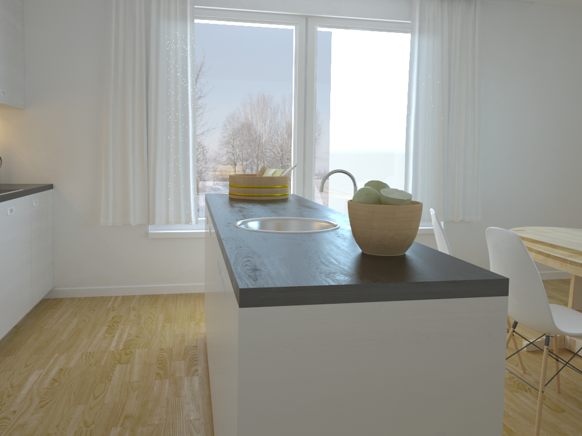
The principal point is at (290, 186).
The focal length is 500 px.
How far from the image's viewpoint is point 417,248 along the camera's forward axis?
57.9 inches

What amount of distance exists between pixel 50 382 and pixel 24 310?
0.96m

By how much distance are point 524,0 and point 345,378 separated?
4.73 m

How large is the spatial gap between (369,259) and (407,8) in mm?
3888

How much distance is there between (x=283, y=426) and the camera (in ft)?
3.41

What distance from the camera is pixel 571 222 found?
5103mm

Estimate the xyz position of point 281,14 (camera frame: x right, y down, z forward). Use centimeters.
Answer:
(-8, -152, 446)

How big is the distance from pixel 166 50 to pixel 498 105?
3130 millimetres

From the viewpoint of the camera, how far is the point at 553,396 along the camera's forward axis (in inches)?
102

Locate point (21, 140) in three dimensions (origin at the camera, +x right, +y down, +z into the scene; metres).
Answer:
(-2.17, -0.37, 4.05)

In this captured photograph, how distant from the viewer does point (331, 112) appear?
15.2ft

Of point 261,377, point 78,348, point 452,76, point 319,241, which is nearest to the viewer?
point 261,377

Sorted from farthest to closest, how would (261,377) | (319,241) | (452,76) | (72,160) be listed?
(452,76) → (72,160) → (319,241) → (261,377)

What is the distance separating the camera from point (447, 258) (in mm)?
1337

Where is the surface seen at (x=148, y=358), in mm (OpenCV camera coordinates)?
(-843, 1020, 2977)

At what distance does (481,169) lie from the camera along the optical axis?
192 inches

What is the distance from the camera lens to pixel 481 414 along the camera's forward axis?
1129 millimetres

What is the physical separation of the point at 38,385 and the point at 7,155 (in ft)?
7.05

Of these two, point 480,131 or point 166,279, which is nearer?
point 166,279

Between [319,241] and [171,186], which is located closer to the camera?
[319,241]

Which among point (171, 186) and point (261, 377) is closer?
point (261, 377)

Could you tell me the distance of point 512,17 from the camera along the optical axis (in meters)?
4.83

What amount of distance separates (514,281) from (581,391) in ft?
3.04
